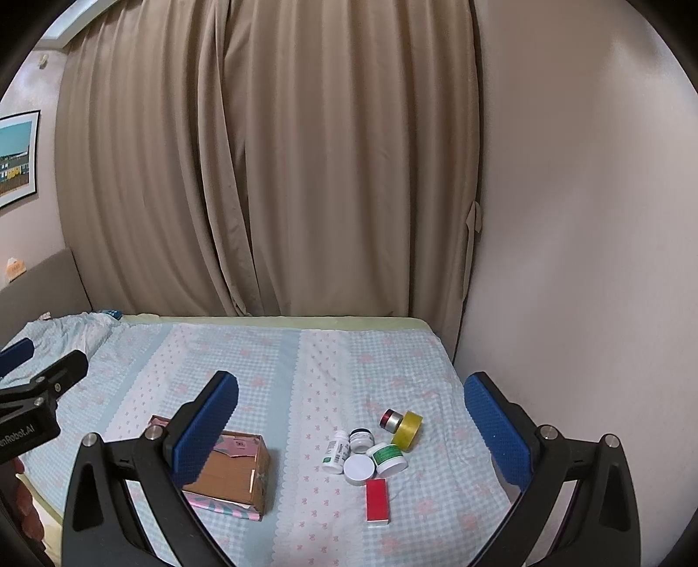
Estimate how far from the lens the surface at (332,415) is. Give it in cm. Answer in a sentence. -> In this image, the depth of the surface at (332,415) is roughly 67 cm.
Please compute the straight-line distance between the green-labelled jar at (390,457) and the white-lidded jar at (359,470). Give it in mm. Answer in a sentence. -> The straight-line distance between the green-labelled jar at (390,457) and the white-lidded jar at (359,470) is 74 mm.
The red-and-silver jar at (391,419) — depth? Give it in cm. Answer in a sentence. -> The red-and-silver jar at (391,419) lies at roughly 61 cm from the camera.
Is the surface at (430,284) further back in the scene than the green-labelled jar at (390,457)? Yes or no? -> yes
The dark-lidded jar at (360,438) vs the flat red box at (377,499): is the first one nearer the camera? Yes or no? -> no
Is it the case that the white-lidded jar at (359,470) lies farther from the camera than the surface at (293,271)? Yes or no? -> no
